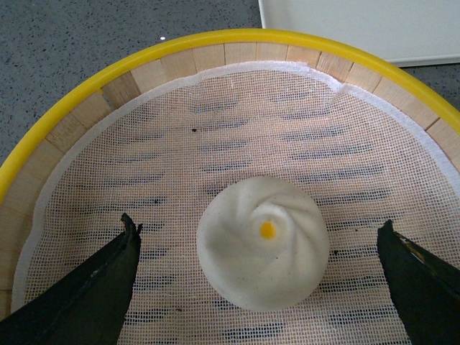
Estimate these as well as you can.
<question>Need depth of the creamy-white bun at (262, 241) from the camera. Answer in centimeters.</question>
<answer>10.6 cm</answer>
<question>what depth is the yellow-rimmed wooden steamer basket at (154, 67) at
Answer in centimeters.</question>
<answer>15.0 cm</answer>
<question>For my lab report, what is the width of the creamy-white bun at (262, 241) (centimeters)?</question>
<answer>5.4 cm</answer>
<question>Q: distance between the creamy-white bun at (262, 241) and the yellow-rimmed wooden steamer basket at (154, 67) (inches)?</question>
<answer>4.2 in</answer>
